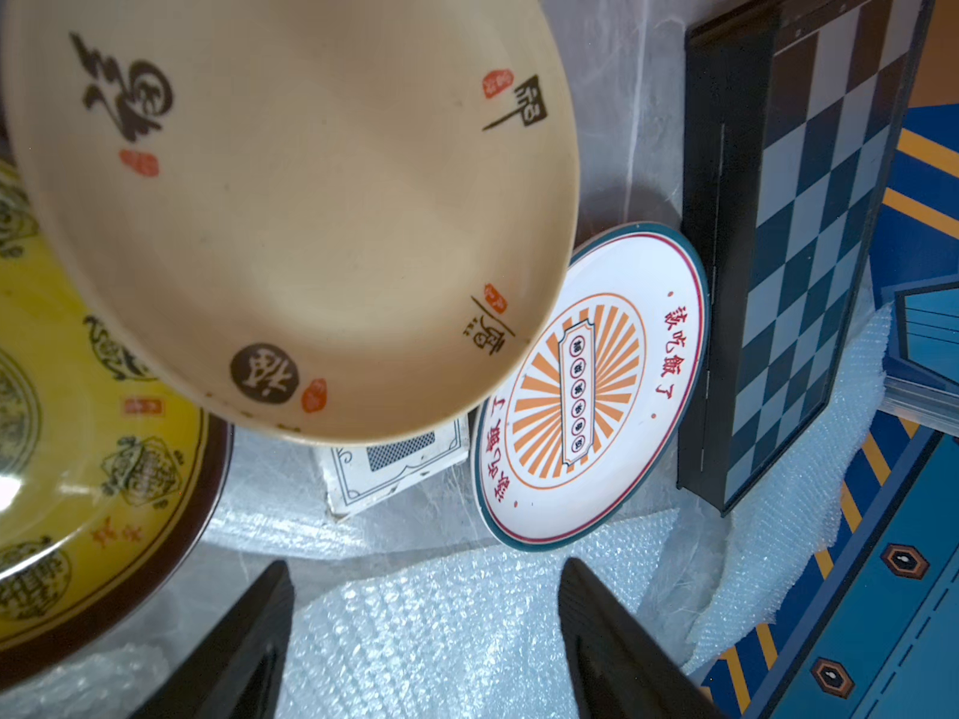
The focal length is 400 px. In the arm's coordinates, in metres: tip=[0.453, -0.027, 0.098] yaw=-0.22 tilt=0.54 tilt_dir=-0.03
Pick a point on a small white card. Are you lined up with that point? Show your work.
Small white card: at (367, 475)
Where the gripper would land: (344, 448)
Offset right in the image ≈ 0.007 m
Offset up in the image ≈ -0.014 m
Image right, in the arm's axes = (cos(yaw), sin(yaw)) = (cos(-0.22), sin(-0.22)) = (0.976, -0.218)
Image up, in the arm's axes = (-sin(yaw), cos(yaw)) = (0.218, 0.976)
Move = offset right · image right + offset up · image up = 0.007 · (0.976, -0.218) + (-0.014) · (0.218, 0.976) = (0.004, -0.015) m
New position = tip + move = (0.453, -0.027) + (0.004, -0.015) = (0.457, -0.042) m
Distance to move = √(0.004² + (-0.015)²) = 0.016 m
Lined up (within 0.02 m)? 0.016 < 0.02, so yes
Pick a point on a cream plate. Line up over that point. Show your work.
Cream plate: at (299, 173)
Where the gripper would land: (344, 448)
Offset right in the image ≈ -0.003 m
Offset up in the image ≈ 0.085 m
Image right, in the arm's axes = (cos(yaw), sin(yaw)) = (cos(-0.22), sin(-0.22)) = (0.976, -0.218)
Image up, in the arm's axes = (-sin(yaw), cos(yaw)) = (0.218, 0.976)
Move = offset right · image right + offset up · image up = -0.003 · (0.976, -0.218) + 0.085 · (0.218, 0.976) = (0.016, 0.084) m
New position = tip + move = (0.453, -0.027) + (0.016, 0.084) = (0.469, 0.057) m
Distance to move = √(0.016² + 0.084²) = 0.086 m
Lined up before moving (within 0.02 m)? 0.086 ≥ 0.02, so no
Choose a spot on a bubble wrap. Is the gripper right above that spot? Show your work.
Bubble wrap: at (436, 640)
Where the gripper would land: (344, 448)
Offset right in the image ≈ 0.050 m
Offset up in the image ≈ -0.157 m
Image right, in the arm's axes = (cos(yaw), sin(yaw)) = (cos(-0.22), sin(-0.22)) = (0.976, -0.218)
Image up, in the arm's axes = (-sin(yaw), cos(yaw)) = (0.218, 0.976)
Move = offset right · image right + offset up · image up = 0.050 · (0.976, -0.218) + (-0.157) · (0.218, 0.976) = (0.015, -0.164) m
New position = tip + move = (0.453, -0.027) + (0.015, -0.164) = (0.468, -0.191) m
Distance to move = √(0.015² + (-0.164)²) = 0.165 m
Lined up (within 0.02 m)? 0.165 ≥ 0.02, so no
